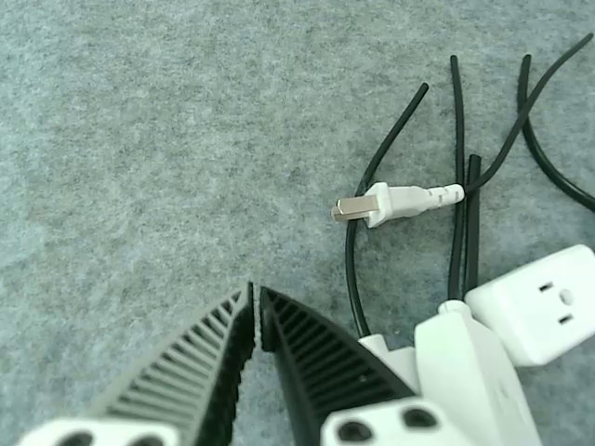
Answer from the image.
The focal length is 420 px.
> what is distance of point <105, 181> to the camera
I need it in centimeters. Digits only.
19.6
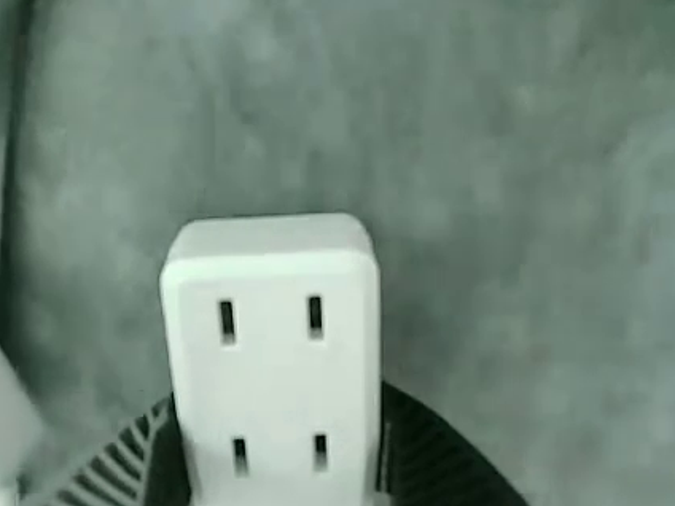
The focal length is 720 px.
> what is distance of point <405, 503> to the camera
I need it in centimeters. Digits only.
9.3
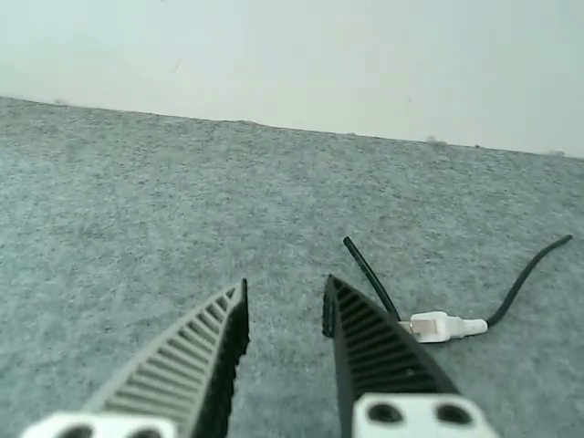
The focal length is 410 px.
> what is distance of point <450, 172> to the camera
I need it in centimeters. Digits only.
36.9
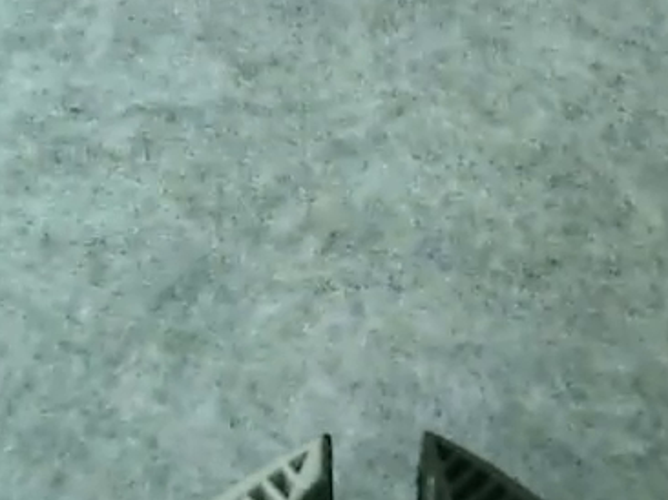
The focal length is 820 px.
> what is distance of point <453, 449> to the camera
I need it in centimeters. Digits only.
12.1
